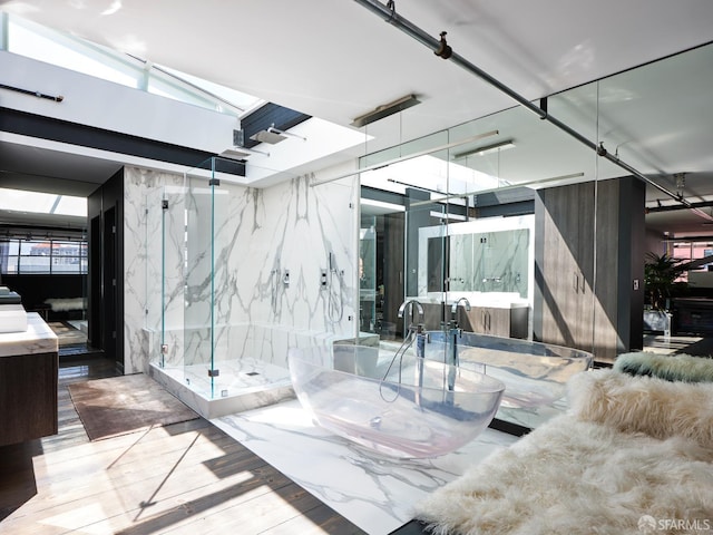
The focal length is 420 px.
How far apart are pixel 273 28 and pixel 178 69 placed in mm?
901

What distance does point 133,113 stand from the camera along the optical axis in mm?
4879

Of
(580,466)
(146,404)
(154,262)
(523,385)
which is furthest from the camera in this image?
(154,262)

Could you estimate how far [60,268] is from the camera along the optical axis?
5.48 m

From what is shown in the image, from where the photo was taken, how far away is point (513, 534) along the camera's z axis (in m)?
1.16

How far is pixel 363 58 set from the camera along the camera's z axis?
268cm

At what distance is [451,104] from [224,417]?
314cm

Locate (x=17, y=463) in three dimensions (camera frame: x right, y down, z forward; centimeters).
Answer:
(-215, 124, 269)

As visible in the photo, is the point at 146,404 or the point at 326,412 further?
the point at 146,404

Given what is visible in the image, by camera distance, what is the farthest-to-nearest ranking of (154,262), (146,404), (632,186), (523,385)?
(154,262) → (146,404) → (523,385) → (632,186)

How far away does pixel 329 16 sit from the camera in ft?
7.39

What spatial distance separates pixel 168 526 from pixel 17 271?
4.49m

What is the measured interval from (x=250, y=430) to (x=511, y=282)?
2280 mm

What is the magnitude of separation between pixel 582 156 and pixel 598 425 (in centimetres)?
184

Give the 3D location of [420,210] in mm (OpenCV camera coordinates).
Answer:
(617, -552, 4082)

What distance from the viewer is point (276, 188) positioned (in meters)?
6.00

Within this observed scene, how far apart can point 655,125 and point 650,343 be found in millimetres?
1334

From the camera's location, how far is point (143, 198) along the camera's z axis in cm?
534

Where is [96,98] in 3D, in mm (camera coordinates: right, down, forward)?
(-2819, -1829, 4594)

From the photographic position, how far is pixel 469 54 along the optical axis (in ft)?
8.38

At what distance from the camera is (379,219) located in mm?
4551

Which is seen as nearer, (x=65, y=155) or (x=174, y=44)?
(x=174, y=44)

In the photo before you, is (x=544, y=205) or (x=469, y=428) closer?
(x=469, y=428)
